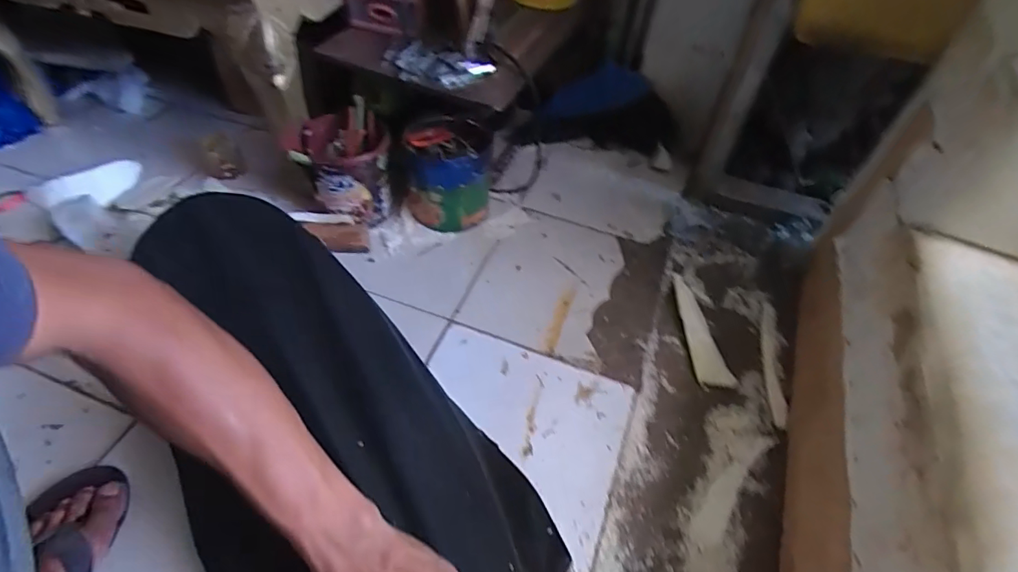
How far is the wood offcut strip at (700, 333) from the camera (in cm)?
81.9
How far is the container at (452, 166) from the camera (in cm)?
89.3
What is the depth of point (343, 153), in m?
0.797
